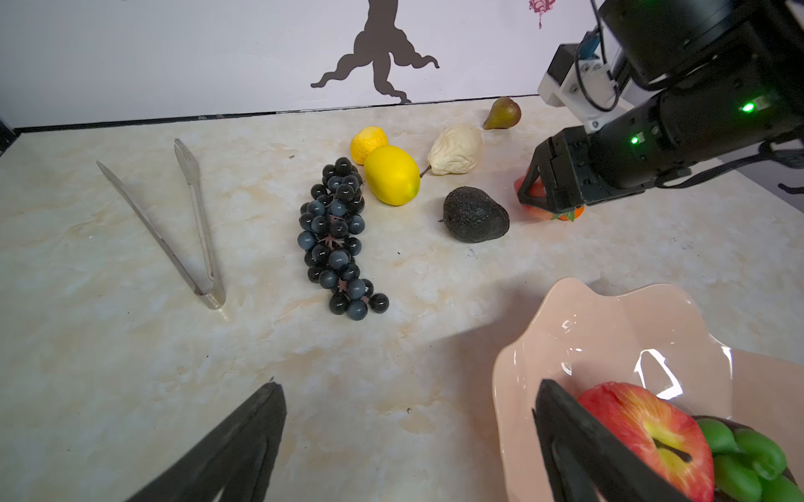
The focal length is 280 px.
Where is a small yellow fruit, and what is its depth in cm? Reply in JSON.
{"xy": [392, 170], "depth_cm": 32.8}
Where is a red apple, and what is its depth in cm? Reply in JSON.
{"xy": [646, 422], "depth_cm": 16.8}
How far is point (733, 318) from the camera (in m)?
0.306
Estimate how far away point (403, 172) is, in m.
0.330
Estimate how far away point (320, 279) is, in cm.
25.7
